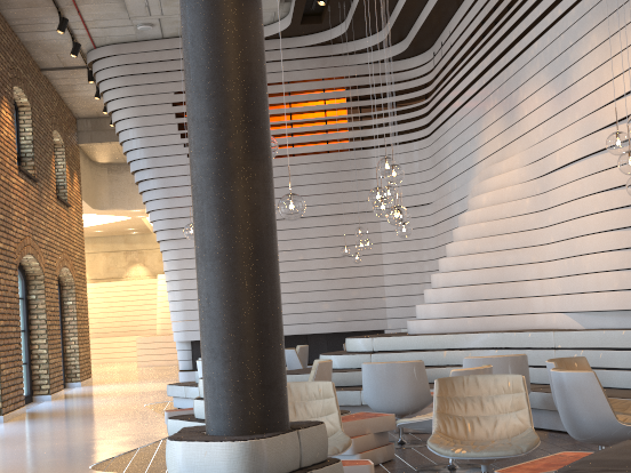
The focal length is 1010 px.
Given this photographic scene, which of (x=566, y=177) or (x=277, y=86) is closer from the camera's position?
(x=566, y=177)

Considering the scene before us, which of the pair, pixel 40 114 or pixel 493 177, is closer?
pixel 493 177

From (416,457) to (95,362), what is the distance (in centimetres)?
2803

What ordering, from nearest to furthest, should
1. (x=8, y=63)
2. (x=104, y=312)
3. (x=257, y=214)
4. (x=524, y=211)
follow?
1. (x=257, y=214)
2. (x=524, y=211)
3. (x=8, y=63)
4. (x=104, y=312)

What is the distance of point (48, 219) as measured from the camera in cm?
1849

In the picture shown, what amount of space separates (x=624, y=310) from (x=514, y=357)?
1.71m

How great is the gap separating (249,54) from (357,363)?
25.2 ft

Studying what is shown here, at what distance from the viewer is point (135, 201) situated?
30.0 metres

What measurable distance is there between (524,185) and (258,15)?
23.6ft

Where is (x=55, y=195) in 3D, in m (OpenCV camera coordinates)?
(-5.08, -0.80, 19.39)

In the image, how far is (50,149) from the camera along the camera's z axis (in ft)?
63.0

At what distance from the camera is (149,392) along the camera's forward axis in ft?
59.3

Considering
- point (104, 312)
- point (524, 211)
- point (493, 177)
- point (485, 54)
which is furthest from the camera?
point (104, 312)

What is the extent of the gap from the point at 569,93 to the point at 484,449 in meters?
5.01

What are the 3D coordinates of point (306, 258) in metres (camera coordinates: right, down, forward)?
(-0.15, 0.38, 17.12)

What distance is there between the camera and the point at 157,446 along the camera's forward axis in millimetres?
9977

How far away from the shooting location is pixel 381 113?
1709 centimetres

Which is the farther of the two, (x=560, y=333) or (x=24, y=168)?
(x=24, y=168)

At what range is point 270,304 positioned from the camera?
4395 mm

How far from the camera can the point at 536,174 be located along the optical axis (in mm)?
11007

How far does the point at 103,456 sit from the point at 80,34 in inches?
370

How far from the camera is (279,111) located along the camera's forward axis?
17.3 metres

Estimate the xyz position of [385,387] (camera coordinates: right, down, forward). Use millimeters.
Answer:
(610, 1329, 8872)
